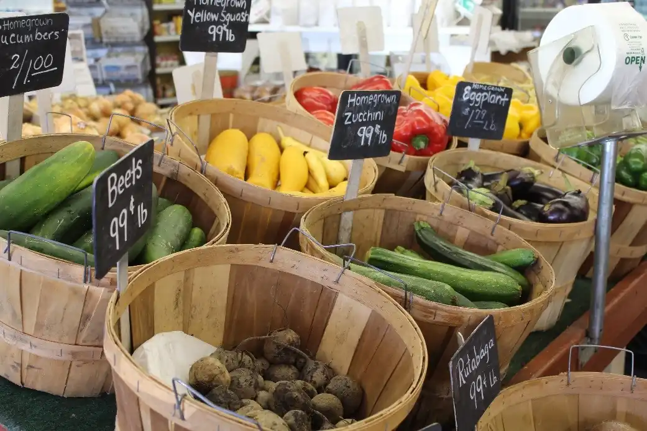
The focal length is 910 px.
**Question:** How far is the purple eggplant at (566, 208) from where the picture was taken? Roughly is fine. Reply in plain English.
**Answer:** About 6 ft.

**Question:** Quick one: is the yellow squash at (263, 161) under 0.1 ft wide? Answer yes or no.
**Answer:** No.

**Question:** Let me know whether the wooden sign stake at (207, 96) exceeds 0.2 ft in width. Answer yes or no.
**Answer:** No.

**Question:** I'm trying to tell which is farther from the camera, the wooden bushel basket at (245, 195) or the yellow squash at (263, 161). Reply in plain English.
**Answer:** The yellow squash, by depth.

